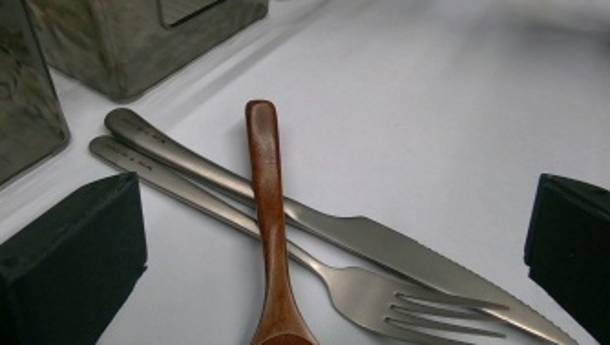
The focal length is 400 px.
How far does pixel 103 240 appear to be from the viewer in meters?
0.071

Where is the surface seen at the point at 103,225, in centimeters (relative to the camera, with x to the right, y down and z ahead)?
(-3.6, 1.0, 7.1)

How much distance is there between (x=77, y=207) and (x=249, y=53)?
8.66 inches

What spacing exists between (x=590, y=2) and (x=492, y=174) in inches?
13.18

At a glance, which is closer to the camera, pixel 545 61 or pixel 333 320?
pixel 333 320

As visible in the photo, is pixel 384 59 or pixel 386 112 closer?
pixel 386 112

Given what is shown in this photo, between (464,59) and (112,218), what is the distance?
295mm

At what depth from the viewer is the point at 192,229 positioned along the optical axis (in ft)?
0.562

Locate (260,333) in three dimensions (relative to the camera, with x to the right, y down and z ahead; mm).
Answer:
(-15, 53, 131)

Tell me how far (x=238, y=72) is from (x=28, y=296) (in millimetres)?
215

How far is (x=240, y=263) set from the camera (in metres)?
0.163

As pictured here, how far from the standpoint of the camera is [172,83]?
9.37 inches

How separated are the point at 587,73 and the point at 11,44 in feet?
1.230

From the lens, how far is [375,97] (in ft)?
0.836

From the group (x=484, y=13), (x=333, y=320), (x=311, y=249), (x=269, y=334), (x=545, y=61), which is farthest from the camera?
(x=484, y=13)

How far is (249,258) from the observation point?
16.5 centimetres

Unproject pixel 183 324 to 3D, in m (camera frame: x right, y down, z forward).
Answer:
(-0.044, 0.055, 0.144)

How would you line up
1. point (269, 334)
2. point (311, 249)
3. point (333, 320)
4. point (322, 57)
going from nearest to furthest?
point (269, 334)
point (333, 320)
point (311, 249)
point (322, 57)

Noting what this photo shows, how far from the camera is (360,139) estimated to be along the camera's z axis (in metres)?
0.226

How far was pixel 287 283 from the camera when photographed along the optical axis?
145mm

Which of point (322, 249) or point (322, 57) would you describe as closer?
point (322, 249)

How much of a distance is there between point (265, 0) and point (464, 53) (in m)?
0.160

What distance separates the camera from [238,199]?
7.23 inches
